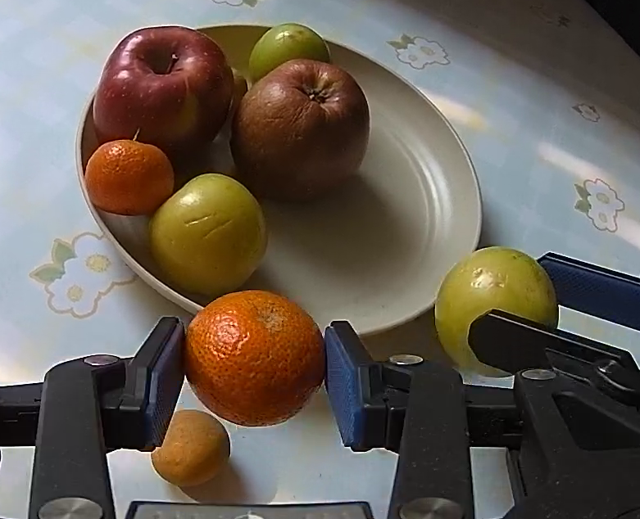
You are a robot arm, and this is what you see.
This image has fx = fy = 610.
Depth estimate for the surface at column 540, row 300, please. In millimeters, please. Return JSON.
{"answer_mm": 204}
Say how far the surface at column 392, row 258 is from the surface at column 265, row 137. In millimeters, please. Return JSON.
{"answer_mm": 85}
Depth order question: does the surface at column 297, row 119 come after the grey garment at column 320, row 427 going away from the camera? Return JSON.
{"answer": null}
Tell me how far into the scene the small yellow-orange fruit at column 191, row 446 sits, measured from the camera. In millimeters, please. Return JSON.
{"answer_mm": 198}
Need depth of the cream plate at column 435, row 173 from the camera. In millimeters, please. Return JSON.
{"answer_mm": 321}
